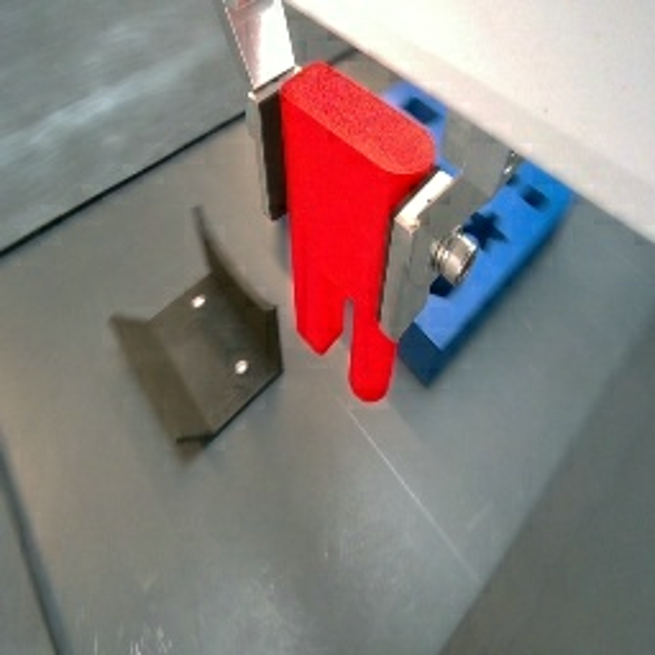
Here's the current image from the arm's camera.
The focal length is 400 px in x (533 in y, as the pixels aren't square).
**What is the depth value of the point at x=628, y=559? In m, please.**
Around 0.248 m

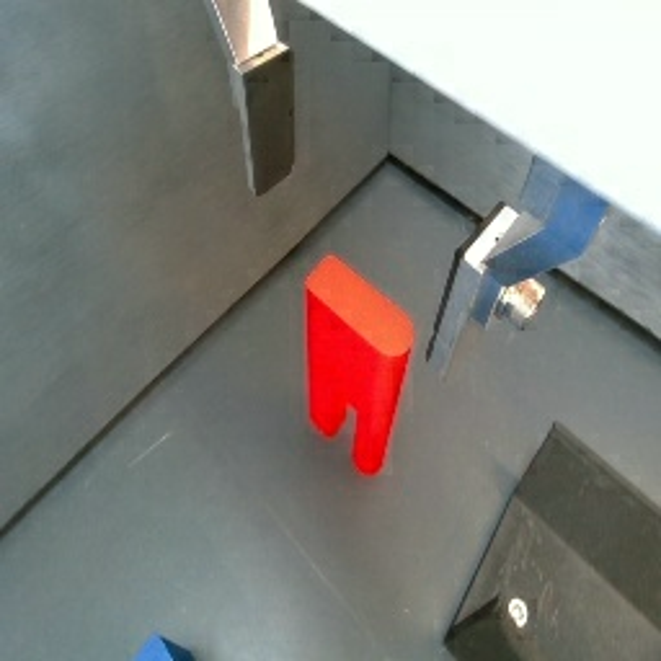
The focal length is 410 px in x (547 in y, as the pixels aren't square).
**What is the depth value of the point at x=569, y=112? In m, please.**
Around 0.064 m

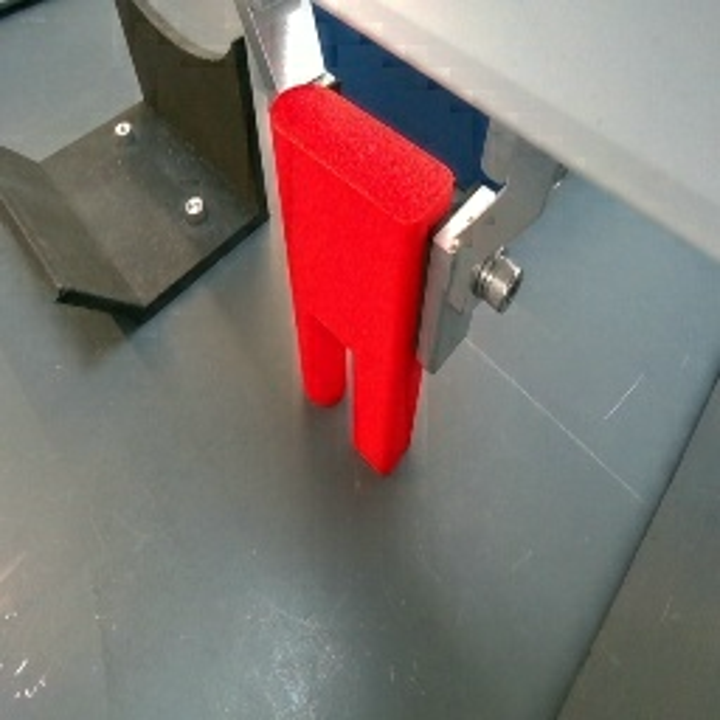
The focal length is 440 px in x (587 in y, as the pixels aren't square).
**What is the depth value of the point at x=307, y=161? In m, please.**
Around 0.112 m

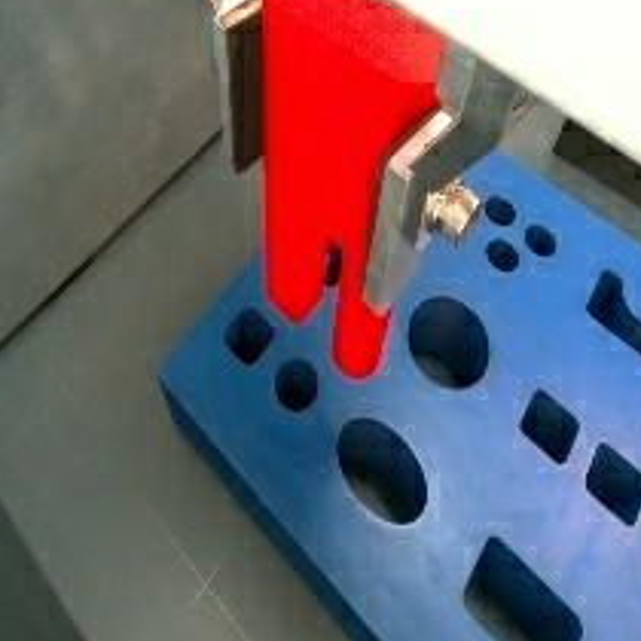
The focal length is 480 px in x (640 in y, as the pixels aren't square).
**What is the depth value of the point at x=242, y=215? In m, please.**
Around 0.351 m

